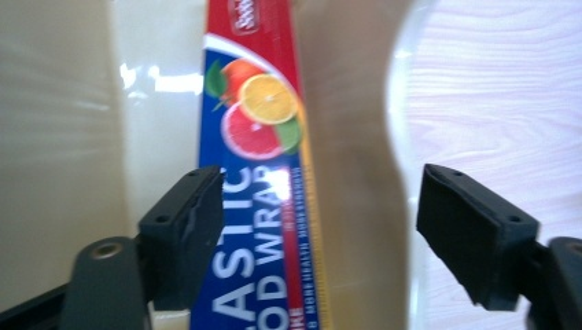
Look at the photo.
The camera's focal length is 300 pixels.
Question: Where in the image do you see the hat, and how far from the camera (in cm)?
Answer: Not found

Question: Could you check which is nearer to the camera, the spot at pixel (492, 231) or the long blue-and-red plastic-wrap box?
Answer: spot at pixel (492, 231)

